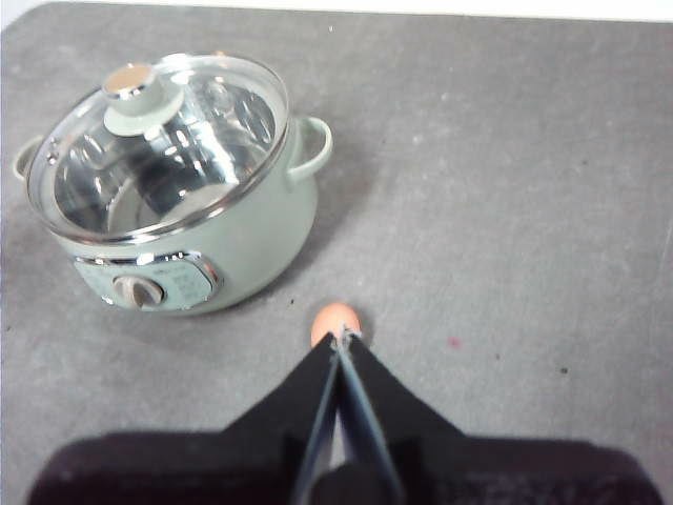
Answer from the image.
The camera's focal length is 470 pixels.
Query: Two claims: the lid @ (179, 134) is to the left of the egg @ (334, 316), or the lid @ (179, 134) is to the right of the egg @ (334, 316), from the camera's view. Which direction appears in the true claim: left or right?
Result: Left
Query: A vertical partition drawn in the image halfway between the knob @ (139, 291) and the egg @ (334, 316) splits the picture in two. Which part holds the knob @ (139, 291): right or left?
Result: Left
Query: When the lid @ (179, 134) is dragged toward the photo's centre, which side of it leads, left or right?
Result: Right
